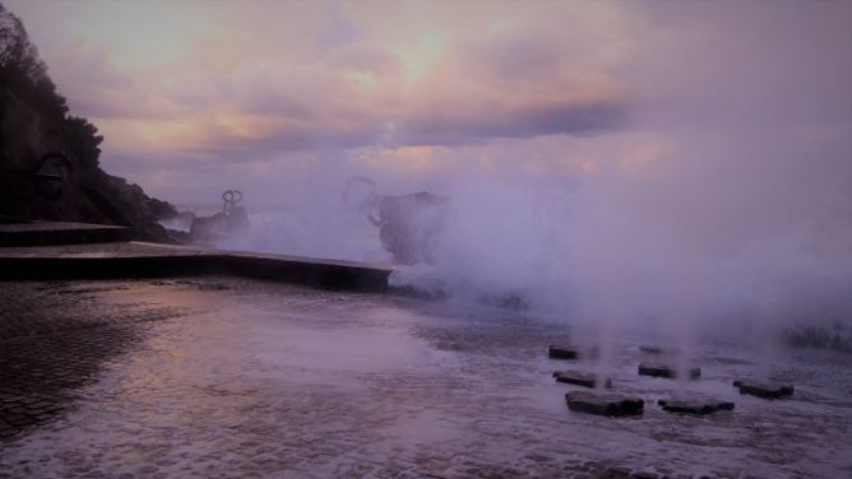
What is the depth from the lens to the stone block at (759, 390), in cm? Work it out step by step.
Edges: (733, 386), (794, 390)
Actual size across the view ≈ 40.1 cm
Size in pixels = √((794 - 733)² + (390 - 386)²) = 61 px
Focal length ≈ 730 px
Depth = focal length · actual size / size in pixels = 730 · 40.1 / 61 = 479.9 cm
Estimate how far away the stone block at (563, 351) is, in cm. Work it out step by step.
Edges: (547, 351), (579, 354)
Actual size across the view ≈ 25.7 cm
Size in pixels = √((579 - 547)² + (354 - 351)²) = 32 px
Depth = focal length · actual size / size in pixels = 730 · 25.7 / 32 = 586.3 cm
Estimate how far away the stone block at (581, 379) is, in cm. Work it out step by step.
Edges: (551, 375), (612, 383)
Actual size across the view ≈ 41.2 cm
Size in pixels = √((612 - 551)² + (383 - 375)²) = 62 px
Depth = focal length · actual size / size in pixels = 730 · 41.2 / 62 = 485.1 cm
